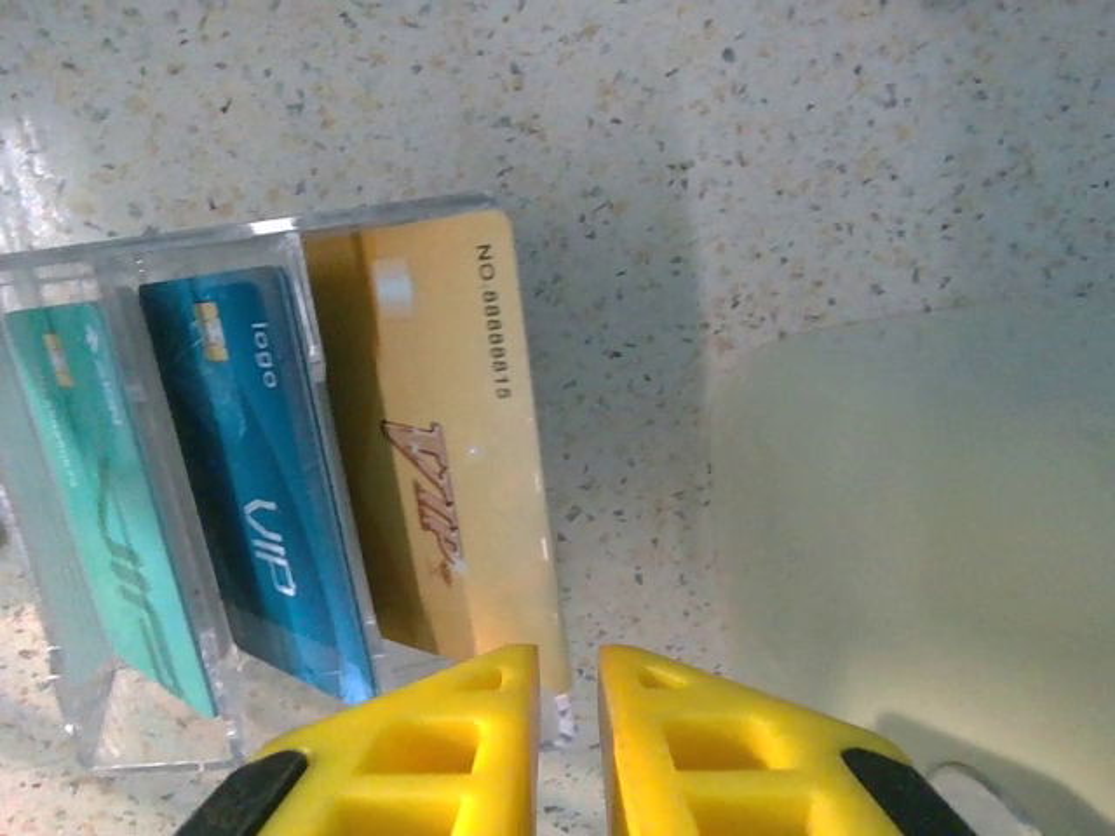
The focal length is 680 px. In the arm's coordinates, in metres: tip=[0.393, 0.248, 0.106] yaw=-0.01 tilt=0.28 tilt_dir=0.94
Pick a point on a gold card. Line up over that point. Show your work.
Gold card: pixel (445, 453)
Going straight down, the gripper lands at: (542, 581)
Offset right in the picture ≈ -0.015 m
Offset up in the picture ≈ 0.023 m
Picture right, in the arm's axes = (cos(yaw), sin(yaw)) = (cos(-0.01), sin(-0.01)) = (1.000, -0.010)
Picture up, in the arm's axes = (-sin(yaw), cos(yaw)) = (0.010, 1.000)
Move = offset right × picture right + offset up × picture up = -0.015 × (1.000, -0.010) + 0.023 × (0.010, 1.000) = (-0.015, 0.023) m
Target = tip + move = (0.393, 0.248) + (-0.015, 0.023) = (0.378, 0.271) m
Distance to move = √((-0.015)² + 0.023²) = 0.027 m
Lined up already (within 0.02 m)? 0.027 ≥ 0.02, so no
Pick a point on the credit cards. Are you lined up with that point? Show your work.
Credit cards: pixel (262, 471)
Going straight down, the gripper lands at: (542, 581)
Offset right in the picture ≈ -0.050 m
Offset up in the picture ≈ 0.018 m
Picture right, in the arm's axes = (cos(yaw), sin(yaw)) = (cos(-0.01), sin(-0.01)) = (1.000, -0.010)
Picture up, in the arm's axes = (-sin(yaw), cos(yaw)) = (0.010, 1.000)
Move = offset right × picture right + offset up × picture up = -0.050 × (1.000, -0.010) + 0.018 × (0.010, 1.000) = (-0.050, 0.018) m
Target = tip + move = (0.393, 0.248) + (-0.050, 0.018) = (0.343, 0.266) m
Distance to move = √((-0.050)² + 0.018²) = 0.053 m
Lined up (within 0.02 m)? 0.053 ≥ 0.02, so no
